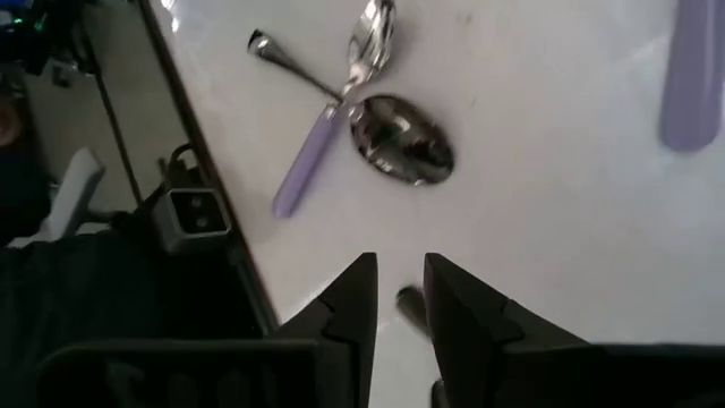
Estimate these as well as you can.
Put a dot at the midpoint of the purple-handled spoon located at x=696, y=71 and the silver spoon located at x=368, y=56: is the purple-handled spoon located at x=696, y=71 to the dot's left or right?

Right

If this photo were mirrored horizontally, on which side of the purple-handled spoon located at x=696, y=71 would the gripper appear, right or left?

Right

